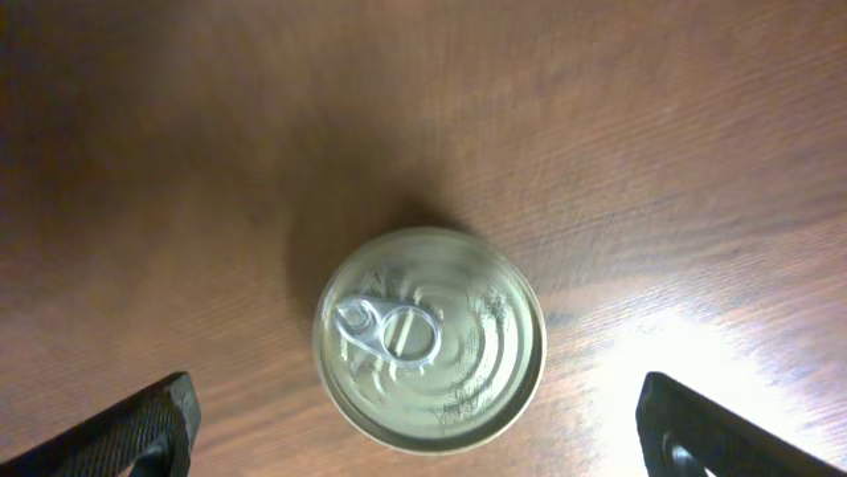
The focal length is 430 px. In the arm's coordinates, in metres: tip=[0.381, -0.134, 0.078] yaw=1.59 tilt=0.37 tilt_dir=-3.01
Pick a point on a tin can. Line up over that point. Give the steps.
Tin can: pixel (430, 337)
Spot straight below the gripper: (426, 331)
Gap right in the picture ≈ 0.002 m
Gap up in the picture ≈ -0.002 m
Picture right, in the arm's axes = (cos(yaw), sin(yaw)) = (cos(1.59), sin(1.59)) = (-0.019, 1.000)
Picture up, in the arm's axes = (-sin(yaw), cos(yaw)) = (-1.000, -0.019)
Move = gap right * picture right + gap up * picture up = 0.002 * (-0.019, 1.000) + (-0.002) * (-1.000, -0.019) = (0.002, 0.002) m
New position = tip + move = (0.381, -0.134) + (0.002, 0.002) = (0.383, -0.132) m
Distance to move = sqrt(0.002^2 + 0.002^2) = 0.003 m
Already lined up (within 0.02 m)? 0.003 < 0.02, so yes
